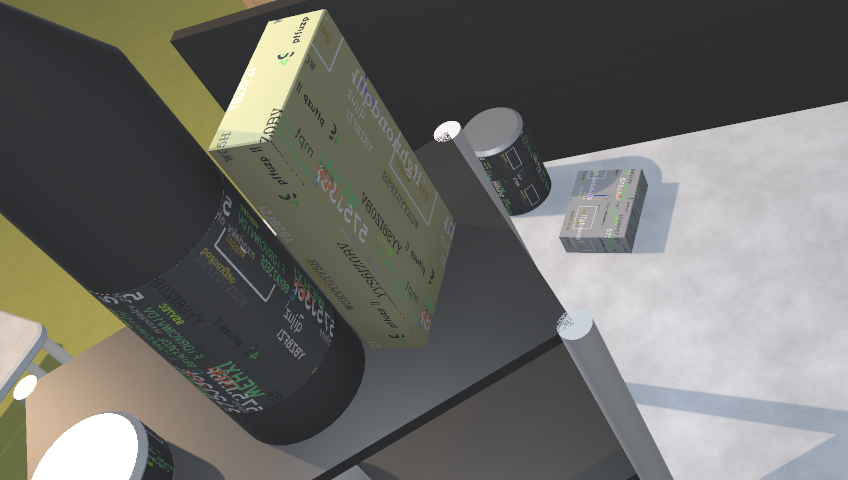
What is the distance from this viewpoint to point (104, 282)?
1.433 feet

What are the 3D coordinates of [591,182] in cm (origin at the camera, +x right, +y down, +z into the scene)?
(18.4, -6.3, 103.8)

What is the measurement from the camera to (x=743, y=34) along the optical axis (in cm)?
105.8

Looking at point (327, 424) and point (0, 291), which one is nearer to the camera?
point (327, 424)

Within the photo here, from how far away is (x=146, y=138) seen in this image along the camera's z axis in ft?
1.349

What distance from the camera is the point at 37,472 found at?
0.568 m

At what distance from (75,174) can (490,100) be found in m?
0.838

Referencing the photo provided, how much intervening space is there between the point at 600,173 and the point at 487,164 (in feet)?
0.414

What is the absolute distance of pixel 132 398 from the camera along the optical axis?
2.058ft

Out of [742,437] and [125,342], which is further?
[742,437]

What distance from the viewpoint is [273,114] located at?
0.441 metres

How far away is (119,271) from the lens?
43.0 cm

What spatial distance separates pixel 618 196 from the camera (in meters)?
1.009

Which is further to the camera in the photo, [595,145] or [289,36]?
[595,145]

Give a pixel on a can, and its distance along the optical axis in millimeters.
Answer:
[509, 159], 1024 millimeters

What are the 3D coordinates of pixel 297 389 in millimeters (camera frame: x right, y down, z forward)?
(-69, 82, 517)

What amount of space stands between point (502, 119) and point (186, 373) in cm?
61.3

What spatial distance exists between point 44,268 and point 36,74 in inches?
116.70
